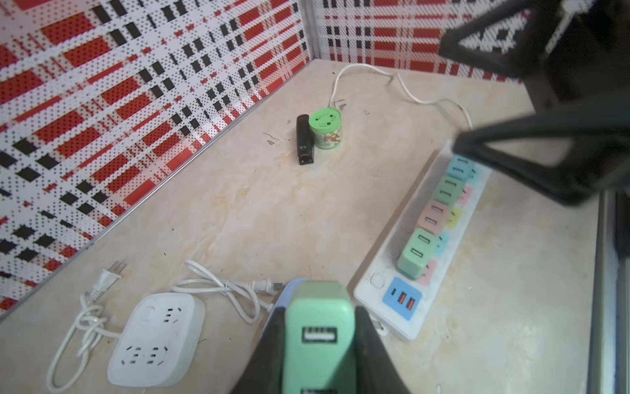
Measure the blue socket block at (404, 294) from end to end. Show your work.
Actual size ≈ 3.3 cm
Endpoints: (394, 310), (411, 285)
Size in the image = √((411 - 394)² + (310 - 285)²) = 30 px
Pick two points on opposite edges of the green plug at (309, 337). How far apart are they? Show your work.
Actual size ≈ 2.4 cm
Endpoints: (285, 337), (353, 337)
Size in the image = 353 - 285 = 68 px
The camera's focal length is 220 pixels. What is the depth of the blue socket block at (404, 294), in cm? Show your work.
Distance from the camera = focal length · actual size / size in the image = 220 · 3.3 / 30 = 24.2 cm
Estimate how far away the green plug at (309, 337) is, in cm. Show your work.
Distance from the camera = focal length · actual size / size in the image = 220 · 2.4 / 68 = 7.8 cm
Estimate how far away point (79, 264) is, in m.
0.419
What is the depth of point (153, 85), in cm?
48.5
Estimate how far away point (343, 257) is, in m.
0.330
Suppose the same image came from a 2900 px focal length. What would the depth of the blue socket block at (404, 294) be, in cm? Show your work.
Distance from the camera = focal length · actual size / size in the image = 2900 · 3.3 / 30 = 319.0 cm
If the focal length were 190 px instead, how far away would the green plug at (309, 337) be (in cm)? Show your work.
Distance from the camera = focal length · actual size / size in the image = 190 · 2.4 / 68 = 6.7 cm
